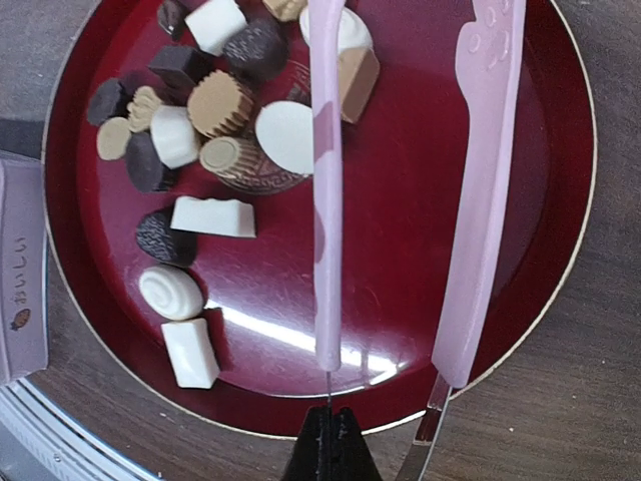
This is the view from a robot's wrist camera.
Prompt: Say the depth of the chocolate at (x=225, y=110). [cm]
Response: Approx. 14.1 centimetres.

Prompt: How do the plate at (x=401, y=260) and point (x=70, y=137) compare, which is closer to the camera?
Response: The plate at (x=401, y=260).

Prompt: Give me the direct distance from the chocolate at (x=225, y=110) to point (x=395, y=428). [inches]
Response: Approx. 7.0 inches.

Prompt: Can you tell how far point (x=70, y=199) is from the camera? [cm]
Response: Approx. 17.8 centimetres.

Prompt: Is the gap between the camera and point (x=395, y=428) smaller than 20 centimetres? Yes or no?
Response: Yes.

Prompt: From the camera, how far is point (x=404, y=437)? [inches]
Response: Approx. 6.2 inches.

